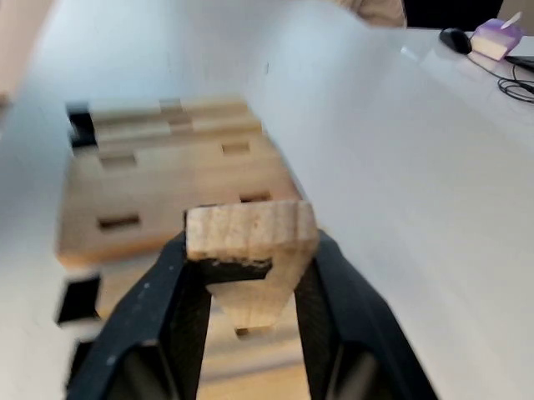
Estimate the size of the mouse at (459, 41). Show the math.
Real span ≈ 9.0 cm
Endpoints: (442, 30), (472, 50)
Span in the image = sqrt((472 - 442)^2 + (50 - 30)^2) = 36 px
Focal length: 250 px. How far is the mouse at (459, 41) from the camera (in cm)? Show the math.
Depth = focal length * real span / span in the image = 250 * 9.0 / 36 = 62.5 cm
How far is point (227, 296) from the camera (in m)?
0.081
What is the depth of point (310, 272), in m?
0.069
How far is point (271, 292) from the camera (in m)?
0.081
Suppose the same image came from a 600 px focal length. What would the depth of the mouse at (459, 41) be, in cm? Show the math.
Depth = focal length * real span / span in the image = 600 * 9.0 / 36 = 150.0 cm
